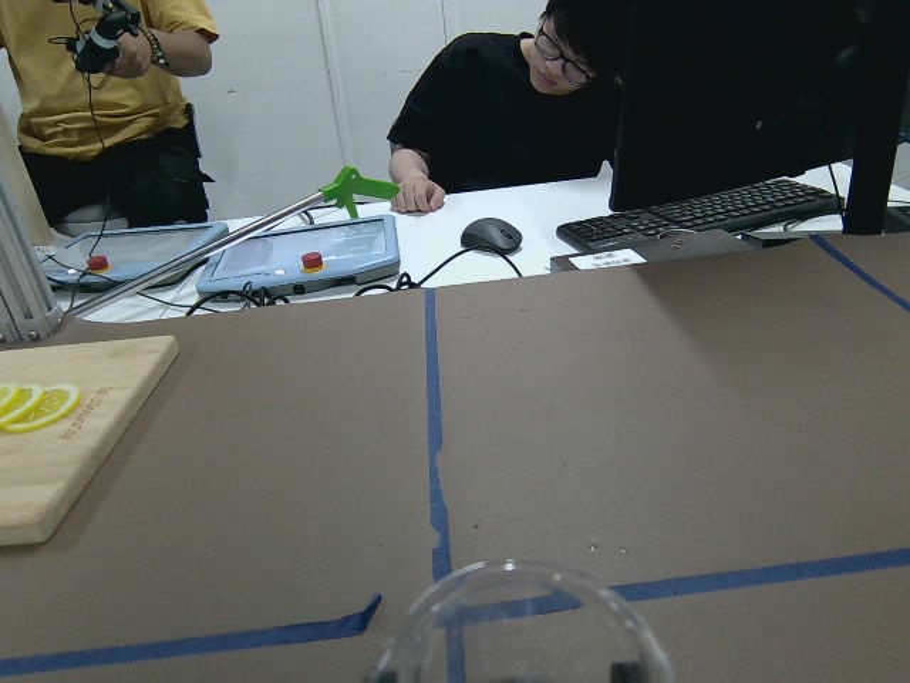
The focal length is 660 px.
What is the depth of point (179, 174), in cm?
146.2
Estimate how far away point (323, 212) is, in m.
1.207
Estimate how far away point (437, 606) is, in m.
0.320
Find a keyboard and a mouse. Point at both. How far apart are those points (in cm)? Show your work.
Keyboard: at (782, 199), depth ≈ 105.2 cm
Mouse: at (491, 234), depth ≈ 101.8 cm
Offset in the image plane ≈ 47.2 cm
Depth offset = 105.2 - 101.8 = 3.4 cm
Distance = sqrt(offset in the image plane^2 + depth offset^2) = sqrt(47.2^2 + 3.4^2) = 47.3 cm
